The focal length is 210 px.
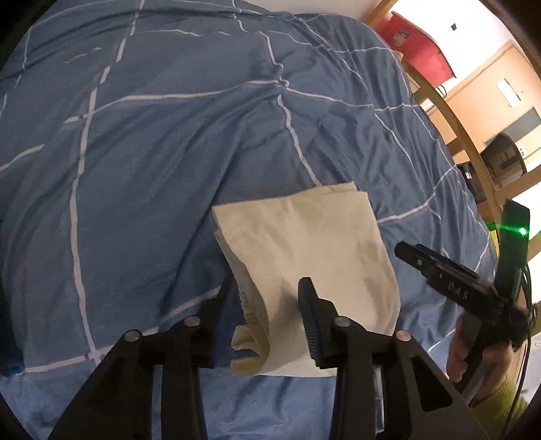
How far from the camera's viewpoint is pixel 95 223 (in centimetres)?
16.6

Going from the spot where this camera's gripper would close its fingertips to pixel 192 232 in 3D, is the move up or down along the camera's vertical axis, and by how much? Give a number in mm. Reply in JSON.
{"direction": "up", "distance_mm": 31}

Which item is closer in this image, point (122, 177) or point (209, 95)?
point (122, 177)

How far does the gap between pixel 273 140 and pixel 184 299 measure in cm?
24.1

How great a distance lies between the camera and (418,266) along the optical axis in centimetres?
16.5

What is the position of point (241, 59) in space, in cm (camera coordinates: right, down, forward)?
(-4.9, -31.3, 28.7)

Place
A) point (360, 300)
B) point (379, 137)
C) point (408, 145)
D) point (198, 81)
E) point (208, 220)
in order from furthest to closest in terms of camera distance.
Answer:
point (408, 145)
point (379, 137)
point (198, 81)
point (208, 220)
point (360, 300)

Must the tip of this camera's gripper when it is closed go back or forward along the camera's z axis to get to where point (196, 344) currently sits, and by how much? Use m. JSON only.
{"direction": "back", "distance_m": 0.064}

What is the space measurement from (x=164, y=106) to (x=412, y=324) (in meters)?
0.47

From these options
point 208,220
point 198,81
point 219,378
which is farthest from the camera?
point 198,81

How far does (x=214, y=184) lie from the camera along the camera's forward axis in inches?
9.10

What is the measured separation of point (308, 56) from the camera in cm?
40.4

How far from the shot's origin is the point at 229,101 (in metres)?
0.25

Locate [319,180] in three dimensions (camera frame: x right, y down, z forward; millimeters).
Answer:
(75, -71, 292)

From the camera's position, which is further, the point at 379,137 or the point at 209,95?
the point at 379,137

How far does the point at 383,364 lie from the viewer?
0.197 ft

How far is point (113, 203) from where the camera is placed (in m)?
0.18

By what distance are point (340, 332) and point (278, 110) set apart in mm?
337

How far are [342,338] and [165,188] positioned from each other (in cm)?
21.9

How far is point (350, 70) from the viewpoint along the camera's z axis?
0.48 metres

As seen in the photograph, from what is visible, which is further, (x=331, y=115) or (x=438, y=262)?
(x=331, y=115)

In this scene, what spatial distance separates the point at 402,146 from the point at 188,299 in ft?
1.88

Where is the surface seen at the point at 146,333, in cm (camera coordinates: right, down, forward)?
(-11.3, 9.7, 15.1)

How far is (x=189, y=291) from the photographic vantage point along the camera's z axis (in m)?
0.18

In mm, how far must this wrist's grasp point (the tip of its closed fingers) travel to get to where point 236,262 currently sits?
25

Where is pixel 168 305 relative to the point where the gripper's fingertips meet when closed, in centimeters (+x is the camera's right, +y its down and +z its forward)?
(-9.4, 3.7, 4.1)

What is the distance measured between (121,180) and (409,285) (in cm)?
43.8
